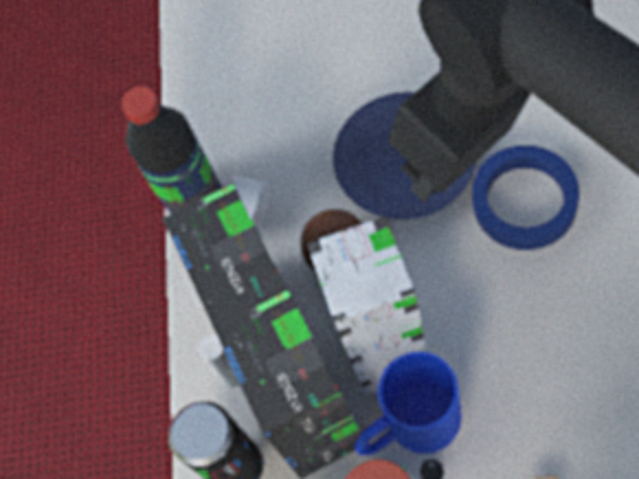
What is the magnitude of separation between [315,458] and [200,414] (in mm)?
122

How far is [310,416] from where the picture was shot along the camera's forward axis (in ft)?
2.731

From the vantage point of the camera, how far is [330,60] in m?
1.151

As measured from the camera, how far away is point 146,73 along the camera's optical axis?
2.038 m

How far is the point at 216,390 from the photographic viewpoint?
1019mm

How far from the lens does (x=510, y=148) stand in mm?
1047

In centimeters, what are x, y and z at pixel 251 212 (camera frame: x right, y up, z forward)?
(-6.7, 2.7, 105.7)

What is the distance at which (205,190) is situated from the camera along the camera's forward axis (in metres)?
1.048

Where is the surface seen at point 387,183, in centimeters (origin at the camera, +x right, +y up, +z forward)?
(6.9, 5.7, 107.5)

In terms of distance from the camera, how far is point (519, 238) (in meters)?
1.007

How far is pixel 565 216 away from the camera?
1009mm
